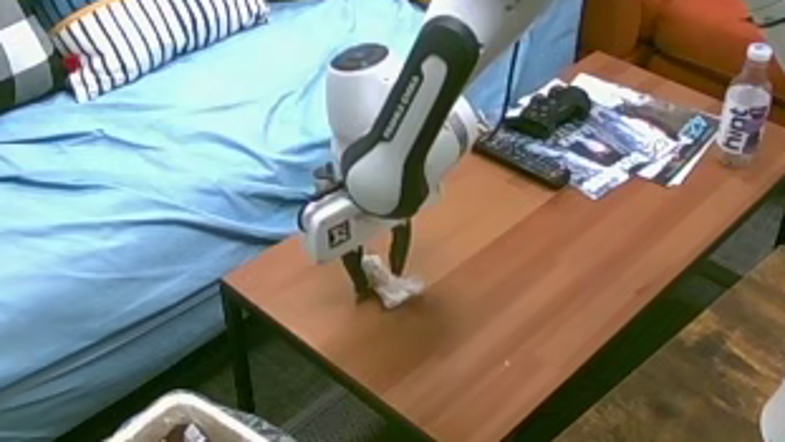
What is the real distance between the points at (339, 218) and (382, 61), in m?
0.207
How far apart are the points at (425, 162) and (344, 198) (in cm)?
21.3
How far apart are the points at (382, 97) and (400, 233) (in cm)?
24.1
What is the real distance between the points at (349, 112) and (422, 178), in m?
0.143
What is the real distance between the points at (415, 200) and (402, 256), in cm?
28.6
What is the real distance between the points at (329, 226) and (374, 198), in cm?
16.2
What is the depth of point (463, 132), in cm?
109.7
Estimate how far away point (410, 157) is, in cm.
101.2
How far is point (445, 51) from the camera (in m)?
0.943
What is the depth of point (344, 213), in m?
1.195
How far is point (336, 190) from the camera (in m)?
1.189
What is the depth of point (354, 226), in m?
1.217
